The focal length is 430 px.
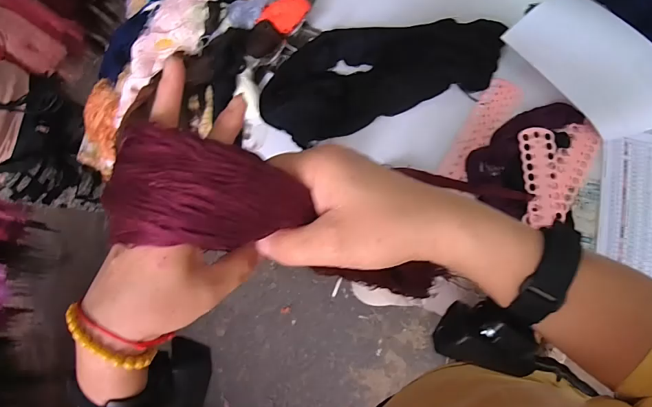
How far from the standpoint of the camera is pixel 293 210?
0.721ft

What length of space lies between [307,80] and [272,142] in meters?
0.121

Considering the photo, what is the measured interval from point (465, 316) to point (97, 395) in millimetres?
231

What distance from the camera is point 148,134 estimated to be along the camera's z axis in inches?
8.23

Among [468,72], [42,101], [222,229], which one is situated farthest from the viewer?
[42,101]

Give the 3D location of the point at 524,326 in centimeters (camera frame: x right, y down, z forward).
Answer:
(11.5, 7.4, 22.5)

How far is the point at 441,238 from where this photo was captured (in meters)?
0.212

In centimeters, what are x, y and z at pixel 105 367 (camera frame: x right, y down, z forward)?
(-13.0, 8.8, 20.5)

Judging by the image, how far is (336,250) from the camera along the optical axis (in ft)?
0.703

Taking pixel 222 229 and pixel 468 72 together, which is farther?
pixel 468 72

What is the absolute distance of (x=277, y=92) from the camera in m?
0.687

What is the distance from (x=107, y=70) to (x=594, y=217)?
989 mm

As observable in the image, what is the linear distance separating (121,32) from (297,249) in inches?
32.41

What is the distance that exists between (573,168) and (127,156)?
0.594 m

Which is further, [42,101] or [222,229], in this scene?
[42,101]

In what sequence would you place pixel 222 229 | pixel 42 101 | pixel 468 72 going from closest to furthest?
pixel 222 229 < pixel 468 72 < pixel 42 101

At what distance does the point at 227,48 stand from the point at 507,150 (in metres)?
0.488

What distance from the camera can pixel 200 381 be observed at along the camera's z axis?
0.903 ft

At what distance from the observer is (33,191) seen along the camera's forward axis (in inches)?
33.75

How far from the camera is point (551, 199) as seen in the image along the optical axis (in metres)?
0.561

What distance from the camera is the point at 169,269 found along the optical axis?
0.700 ft

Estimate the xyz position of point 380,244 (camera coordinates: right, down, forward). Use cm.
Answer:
(2.7, 2.1, 21.1)
